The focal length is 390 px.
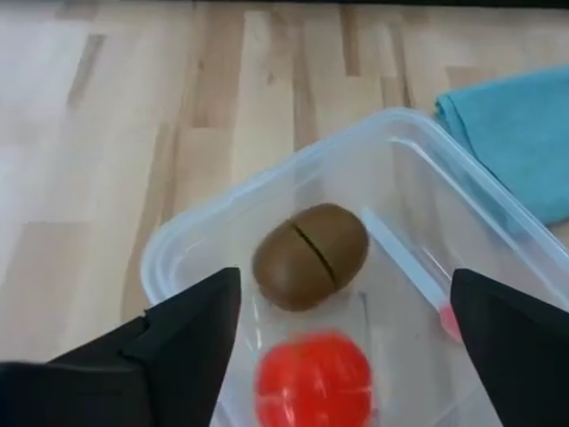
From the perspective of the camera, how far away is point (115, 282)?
0.232 metres

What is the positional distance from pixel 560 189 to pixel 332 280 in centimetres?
18.0

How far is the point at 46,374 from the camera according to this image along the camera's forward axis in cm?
4.1

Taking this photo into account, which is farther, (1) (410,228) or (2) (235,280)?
(1) (410,228)

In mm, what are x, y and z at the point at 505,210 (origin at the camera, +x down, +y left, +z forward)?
(-2, -144, 239)

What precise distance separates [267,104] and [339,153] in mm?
70

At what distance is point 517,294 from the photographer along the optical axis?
0.082 m

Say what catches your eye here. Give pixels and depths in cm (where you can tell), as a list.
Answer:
- tupperware (499,255): 23.5 cm
- red ball (313,377)

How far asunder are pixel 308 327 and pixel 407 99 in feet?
0.641

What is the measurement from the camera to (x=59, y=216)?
0.254m

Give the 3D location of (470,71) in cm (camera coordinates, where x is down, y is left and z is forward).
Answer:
(-12.0, -15.7, 31.3)

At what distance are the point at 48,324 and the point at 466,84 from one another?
33.8 cm

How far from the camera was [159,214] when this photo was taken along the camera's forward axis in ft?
0.834

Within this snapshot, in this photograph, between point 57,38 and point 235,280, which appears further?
point 57,38

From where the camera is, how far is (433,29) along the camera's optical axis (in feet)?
1.111

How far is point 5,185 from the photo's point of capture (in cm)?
26.5

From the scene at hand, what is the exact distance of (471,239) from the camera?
242 millimetres
